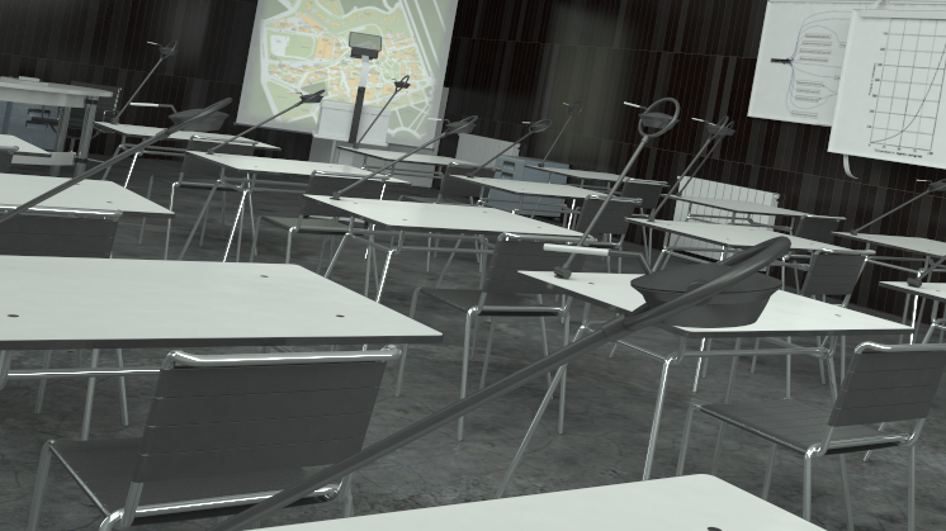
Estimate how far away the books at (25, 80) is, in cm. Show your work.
Endpoints: (0, 79), (41, 80)
Real span: about 31.5 cm
Span in the image = sqrt((41 - 0)^2 + (80 - 79)^2) = 41 px
Focal length: about 1120 px
Distance from the camera = focal length * real span / span in the image = 1120 * 31.5 / 41 = 860.5 cm
